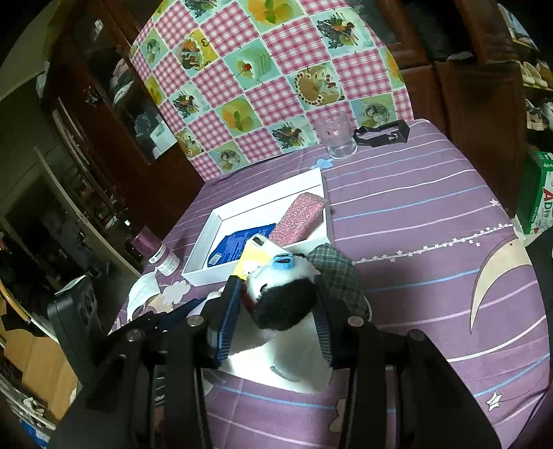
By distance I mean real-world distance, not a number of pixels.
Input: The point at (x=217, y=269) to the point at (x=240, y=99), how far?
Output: Approx. 46.6 cm.
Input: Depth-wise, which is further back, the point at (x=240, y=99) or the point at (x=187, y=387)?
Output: The point at (x=240, y=99).
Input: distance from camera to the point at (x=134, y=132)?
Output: Approx. 75.9 cm.
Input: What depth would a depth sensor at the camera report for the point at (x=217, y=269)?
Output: Approx. 32.2 cm.
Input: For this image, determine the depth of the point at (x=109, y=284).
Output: Approx. 241.1 cm.
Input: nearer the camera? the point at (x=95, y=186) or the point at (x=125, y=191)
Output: The point at (x=125, y=191).
